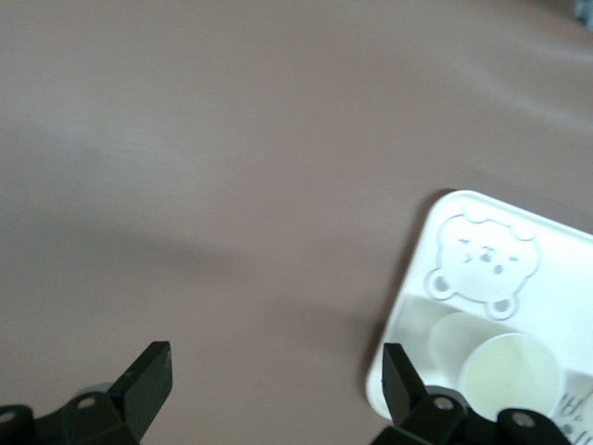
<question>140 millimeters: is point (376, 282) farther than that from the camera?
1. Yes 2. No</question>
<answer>1. Yes</answer>
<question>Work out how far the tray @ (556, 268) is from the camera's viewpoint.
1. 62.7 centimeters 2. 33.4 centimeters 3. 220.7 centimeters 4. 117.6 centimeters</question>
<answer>2. 33.4 centimeters</answer>
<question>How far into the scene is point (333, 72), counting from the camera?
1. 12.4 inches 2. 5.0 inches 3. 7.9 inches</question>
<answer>1. 12.4 inches</answer>
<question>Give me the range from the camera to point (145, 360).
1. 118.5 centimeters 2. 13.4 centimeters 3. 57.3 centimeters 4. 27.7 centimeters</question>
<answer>2. 13.4 centimeters</answer>
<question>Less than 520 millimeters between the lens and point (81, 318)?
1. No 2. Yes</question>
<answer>2. Yes</answer>
